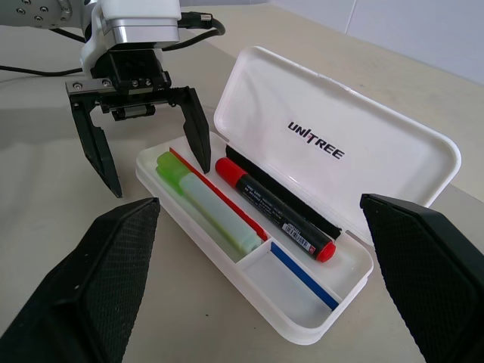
the red marker located at (x=310, y=238) span = 123 mm
lens-to-red marker located at (x=310, y=238) distance = 211 mm
the red marker located at (x=310, y=238) width (real) = 16 mm
